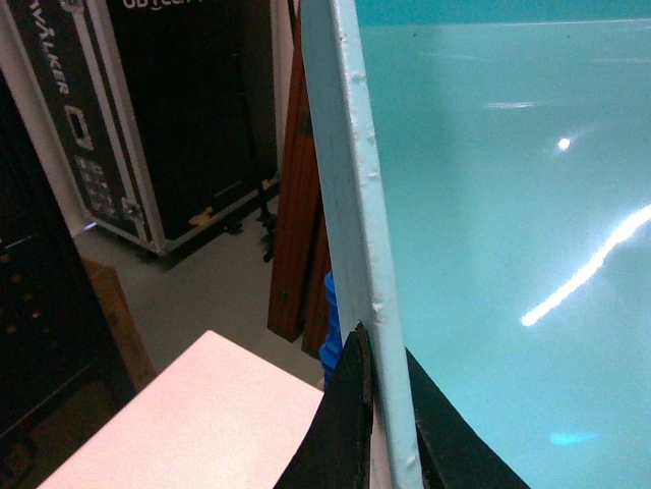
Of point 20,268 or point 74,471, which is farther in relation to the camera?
point 20,268

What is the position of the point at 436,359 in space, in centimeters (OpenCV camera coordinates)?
(4.0, 4.1, 16.1)

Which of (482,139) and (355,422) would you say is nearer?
(355,422)

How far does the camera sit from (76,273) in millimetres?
710

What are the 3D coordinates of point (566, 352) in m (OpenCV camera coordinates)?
(0.095, 0.041, 0.168)

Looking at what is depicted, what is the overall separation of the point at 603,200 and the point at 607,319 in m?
0.051

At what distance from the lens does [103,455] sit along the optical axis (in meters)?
0.485

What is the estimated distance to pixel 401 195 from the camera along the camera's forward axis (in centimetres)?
16.3

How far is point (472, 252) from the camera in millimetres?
166

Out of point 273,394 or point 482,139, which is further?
point 273,394

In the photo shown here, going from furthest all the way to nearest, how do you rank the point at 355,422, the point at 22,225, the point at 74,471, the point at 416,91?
the point at 22,225 → the point at 74,471 → the point at 416,91 → the point at 355,422

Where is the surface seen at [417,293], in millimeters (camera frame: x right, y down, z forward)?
(32, 15, 160)

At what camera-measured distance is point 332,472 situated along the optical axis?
6.1 cm

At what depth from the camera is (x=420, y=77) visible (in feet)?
0.537

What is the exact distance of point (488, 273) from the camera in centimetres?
16.6

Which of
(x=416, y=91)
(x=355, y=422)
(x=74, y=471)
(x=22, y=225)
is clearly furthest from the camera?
(x=22, y=225)

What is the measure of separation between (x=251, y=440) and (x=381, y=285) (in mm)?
509

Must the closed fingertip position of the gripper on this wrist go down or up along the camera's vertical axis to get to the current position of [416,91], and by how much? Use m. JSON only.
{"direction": "up", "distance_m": 0.088}

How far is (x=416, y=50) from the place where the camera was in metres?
0.161

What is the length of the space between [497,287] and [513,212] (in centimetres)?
3.3

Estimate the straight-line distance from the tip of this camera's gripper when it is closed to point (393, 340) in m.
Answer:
0.028

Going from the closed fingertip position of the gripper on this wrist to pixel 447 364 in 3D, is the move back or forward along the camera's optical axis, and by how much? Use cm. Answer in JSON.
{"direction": "forward", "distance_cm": 6.1}

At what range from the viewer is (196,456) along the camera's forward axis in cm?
49.2

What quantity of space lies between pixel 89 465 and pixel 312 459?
1.784 ft

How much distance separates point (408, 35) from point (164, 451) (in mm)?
520

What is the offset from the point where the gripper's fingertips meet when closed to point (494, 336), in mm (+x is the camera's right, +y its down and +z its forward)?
(55, 11, 65)
